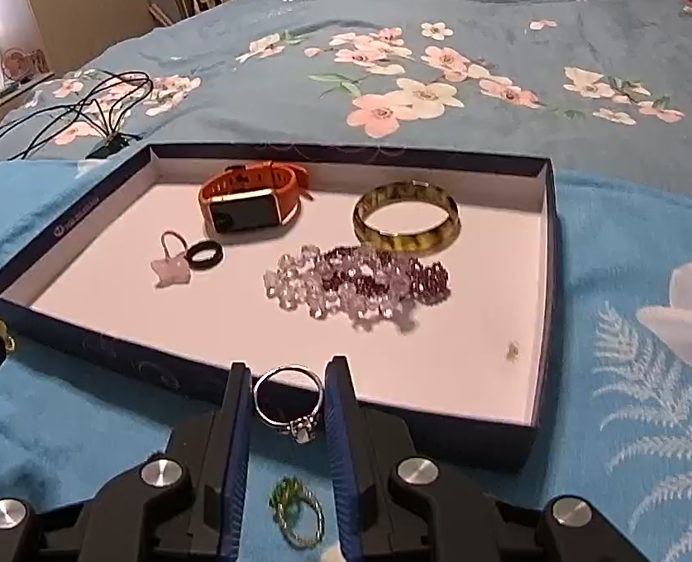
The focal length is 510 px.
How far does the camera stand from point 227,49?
3.231 feet

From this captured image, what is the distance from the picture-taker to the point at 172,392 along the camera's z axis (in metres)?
0.22

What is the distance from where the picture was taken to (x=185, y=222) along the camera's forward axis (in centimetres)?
32.9

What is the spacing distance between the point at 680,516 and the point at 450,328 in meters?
0.13

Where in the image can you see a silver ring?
(291,401)

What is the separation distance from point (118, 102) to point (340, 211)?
80.7 centimetres

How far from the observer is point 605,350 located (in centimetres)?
20.8

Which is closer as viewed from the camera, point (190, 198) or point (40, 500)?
point (40, 500)

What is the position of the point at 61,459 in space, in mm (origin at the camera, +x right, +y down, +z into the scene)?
(-125, 83, 193)

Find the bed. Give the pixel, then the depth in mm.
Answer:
(448, 12), 948 mm

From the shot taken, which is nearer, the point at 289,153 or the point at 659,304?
the point at 659,304

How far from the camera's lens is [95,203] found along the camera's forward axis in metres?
0.33

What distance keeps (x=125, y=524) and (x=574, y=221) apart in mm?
276

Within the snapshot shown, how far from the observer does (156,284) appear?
28.2 centimetres

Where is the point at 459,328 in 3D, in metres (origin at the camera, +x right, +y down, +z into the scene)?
(0.053, 0.022, 0.231)

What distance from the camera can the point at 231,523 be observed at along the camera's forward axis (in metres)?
0.07

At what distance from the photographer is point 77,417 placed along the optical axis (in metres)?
0.21

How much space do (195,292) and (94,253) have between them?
102mm

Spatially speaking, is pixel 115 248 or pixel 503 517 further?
pixel 115 248
